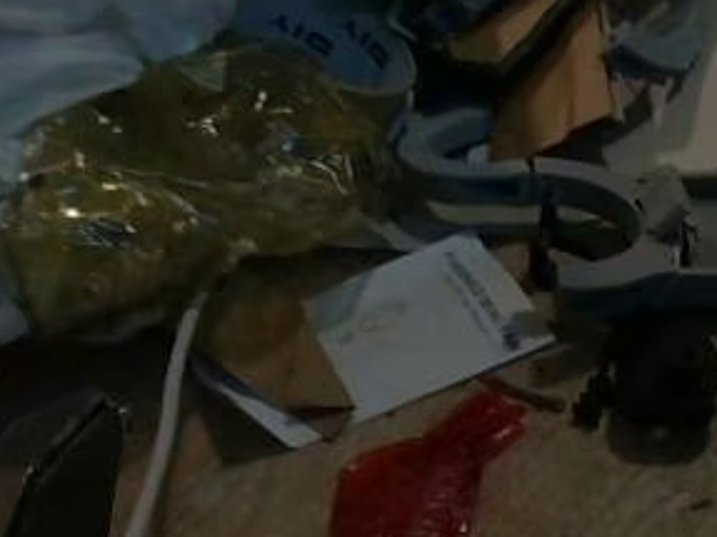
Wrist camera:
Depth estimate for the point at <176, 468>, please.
about 25.2 centimeters
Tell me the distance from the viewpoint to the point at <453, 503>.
about 22.1 centimeters
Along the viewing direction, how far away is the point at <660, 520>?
about 20.6 centimeters
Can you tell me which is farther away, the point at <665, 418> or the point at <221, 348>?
the point at <221, 348>
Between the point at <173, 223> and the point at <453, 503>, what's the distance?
about 9.6 centimeters
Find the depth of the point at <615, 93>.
about 29.5 centimeters
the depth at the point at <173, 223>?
about 25.3 centimeters
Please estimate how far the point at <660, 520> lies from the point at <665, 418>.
about 2.5 centimeters
